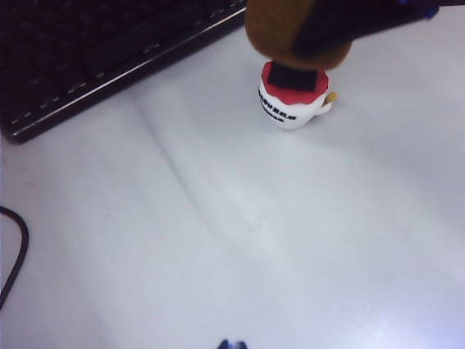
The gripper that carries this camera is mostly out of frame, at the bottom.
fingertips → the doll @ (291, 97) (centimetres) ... 21.6
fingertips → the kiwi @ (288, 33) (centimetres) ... 18.7
